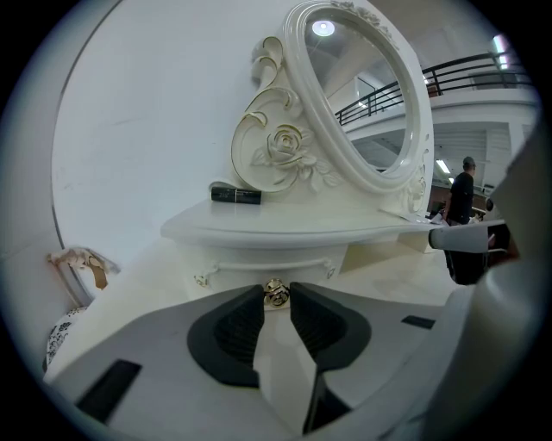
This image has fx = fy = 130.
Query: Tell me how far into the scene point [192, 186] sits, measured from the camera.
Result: 20.0 centimeters
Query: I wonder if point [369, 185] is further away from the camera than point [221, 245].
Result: yes
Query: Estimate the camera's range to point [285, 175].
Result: 20.6 centimeters
